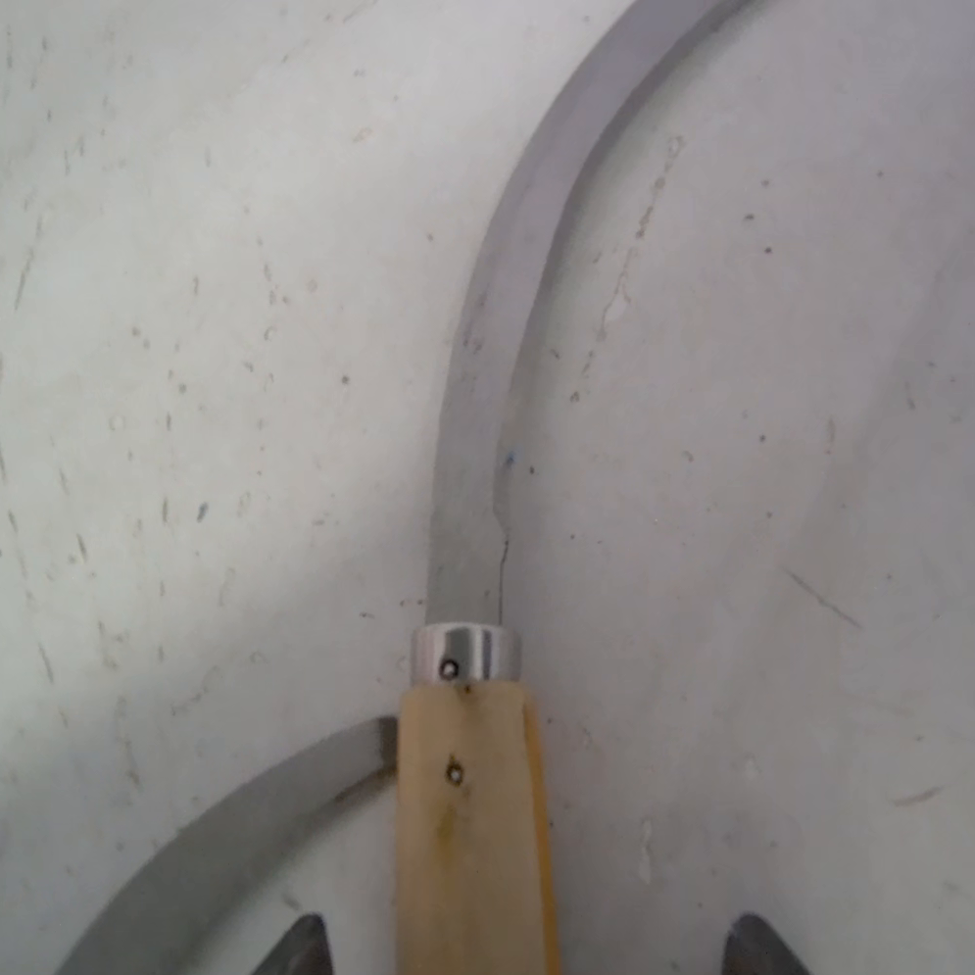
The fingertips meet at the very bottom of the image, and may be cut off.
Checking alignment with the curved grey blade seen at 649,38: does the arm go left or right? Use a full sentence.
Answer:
Aligning the TCP with the curved grey blade seen at 649,38 requires a shift to the right.
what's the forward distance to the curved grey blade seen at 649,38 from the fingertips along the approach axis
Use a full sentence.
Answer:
The gripper's remaining advance to be level with the curved grey blade seen at 649,38 is 10.1 centimeters.
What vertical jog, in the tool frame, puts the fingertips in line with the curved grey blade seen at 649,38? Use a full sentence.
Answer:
In the eye-in-hand camera, the up/down gap between the gripper's aim and the curved grey blade seen at 649,38 is 11.9 centimeters up.
